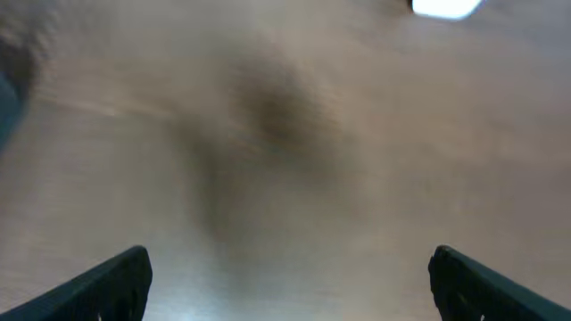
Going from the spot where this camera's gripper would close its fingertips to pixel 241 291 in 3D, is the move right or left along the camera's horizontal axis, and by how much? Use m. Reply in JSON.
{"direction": "left", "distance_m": 0.041}

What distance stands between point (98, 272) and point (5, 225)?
25.6cm

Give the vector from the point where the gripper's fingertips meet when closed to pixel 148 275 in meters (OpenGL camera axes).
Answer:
(-0.046, -0.004, -0.001)

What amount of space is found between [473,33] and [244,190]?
0.39 metres

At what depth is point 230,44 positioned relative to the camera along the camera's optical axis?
0.33m

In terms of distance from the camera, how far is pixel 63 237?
0.25m

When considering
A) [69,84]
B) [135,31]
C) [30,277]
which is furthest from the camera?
[135,31]

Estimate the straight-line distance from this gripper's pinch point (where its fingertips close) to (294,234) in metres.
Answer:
0.19

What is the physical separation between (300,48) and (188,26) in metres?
0.13

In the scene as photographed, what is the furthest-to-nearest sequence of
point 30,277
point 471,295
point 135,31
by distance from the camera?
1. point 135,31
2. point 30,277
3. point 471,295

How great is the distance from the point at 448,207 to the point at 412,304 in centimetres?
11.2

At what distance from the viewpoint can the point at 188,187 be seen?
10.92 inches

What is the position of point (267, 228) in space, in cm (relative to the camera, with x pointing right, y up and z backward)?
(-2.0, -6.5, -27.9)

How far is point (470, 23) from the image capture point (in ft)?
1.34

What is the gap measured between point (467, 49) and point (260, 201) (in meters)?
0.35

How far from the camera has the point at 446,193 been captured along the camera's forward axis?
1.059 feet

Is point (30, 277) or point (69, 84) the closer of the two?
point (30, 277)

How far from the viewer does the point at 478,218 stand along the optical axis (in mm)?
320

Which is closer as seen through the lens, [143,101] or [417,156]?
[143,101]

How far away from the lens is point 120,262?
0.263ft

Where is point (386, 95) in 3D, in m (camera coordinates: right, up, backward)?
(0.119, 0.079, -0.347)

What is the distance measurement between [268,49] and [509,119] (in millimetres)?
320

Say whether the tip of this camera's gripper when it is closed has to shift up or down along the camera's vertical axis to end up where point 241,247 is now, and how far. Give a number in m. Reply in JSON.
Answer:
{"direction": "down", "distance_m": 0.047}

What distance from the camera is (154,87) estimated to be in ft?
0.99

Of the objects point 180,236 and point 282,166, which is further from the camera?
point 282,166

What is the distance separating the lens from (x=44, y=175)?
25.8 centimetres

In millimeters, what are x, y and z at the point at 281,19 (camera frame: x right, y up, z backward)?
(-8, 175, -354)
